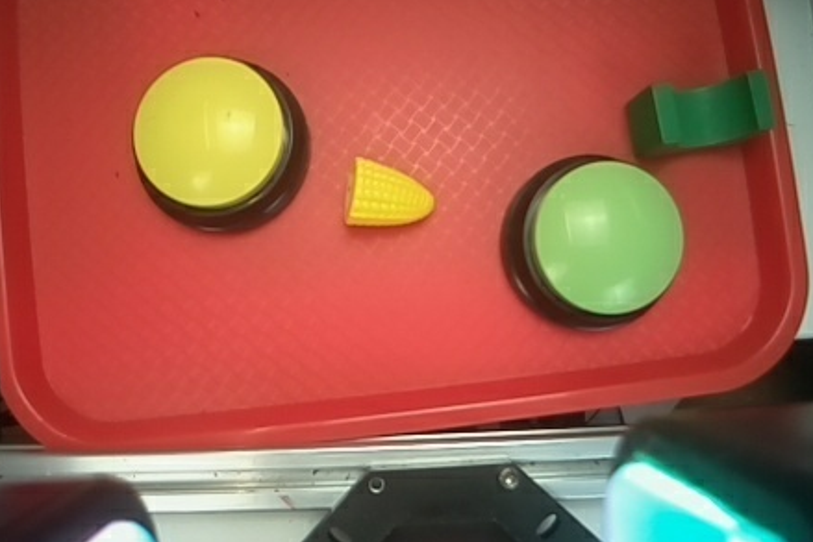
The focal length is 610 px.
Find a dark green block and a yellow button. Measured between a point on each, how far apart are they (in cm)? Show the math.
Dark green block: at (699, 115), depth ≈ 28.9 cm
Yellow button: at (213, 141), depth ≈ 27.1 cm
Gap across the image ≈ 22.9 cm
Depth gap = 28.9 - 27.1 = 1.8 cm
Distance = √(gap across the image² + depth gap²) = √(22.9² + 1.8²) = 23.0 cm
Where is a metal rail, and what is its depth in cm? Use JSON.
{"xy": [387, 463], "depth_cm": 28.2}
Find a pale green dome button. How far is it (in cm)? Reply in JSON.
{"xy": [599, 235], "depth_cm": 27.3}
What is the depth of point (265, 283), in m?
0.299
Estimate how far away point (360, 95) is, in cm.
30.5
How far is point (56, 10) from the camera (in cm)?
30.5
